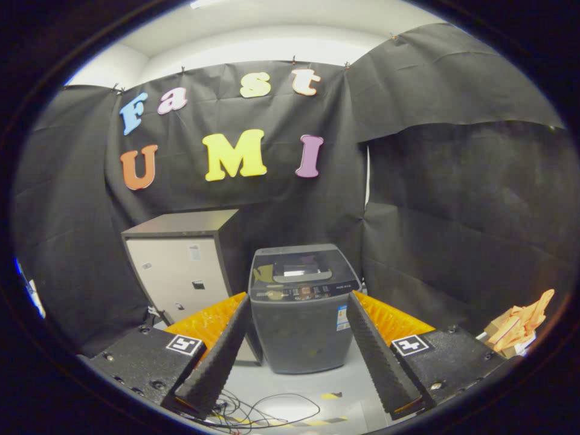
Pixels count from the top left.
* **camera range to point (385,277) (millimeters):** 926
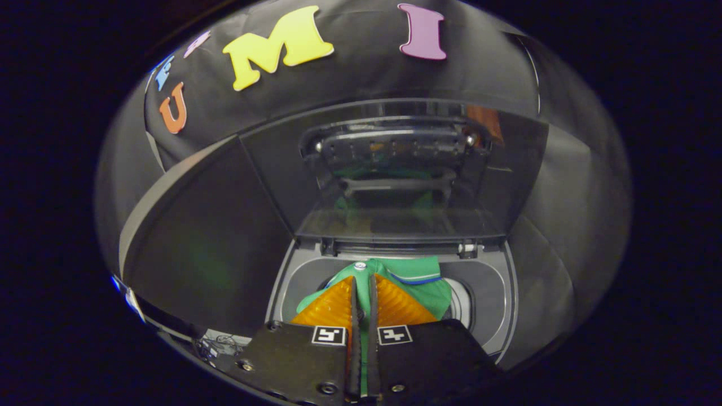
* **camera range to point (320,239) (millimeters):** 288
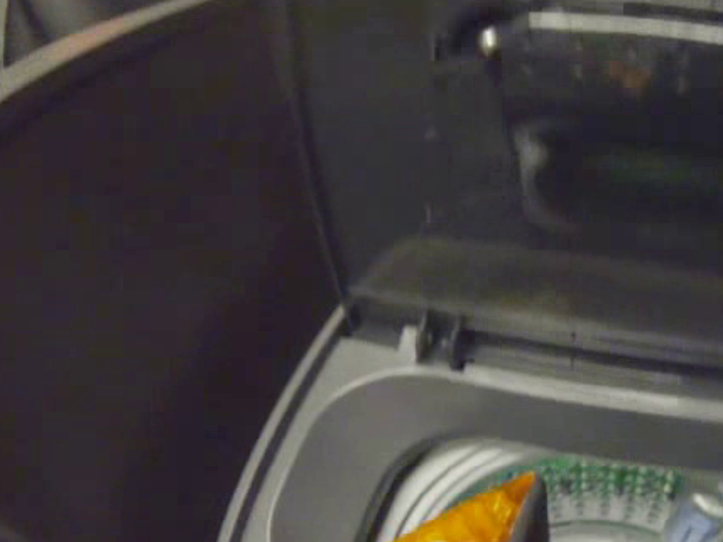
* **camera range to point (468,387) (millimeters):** 290
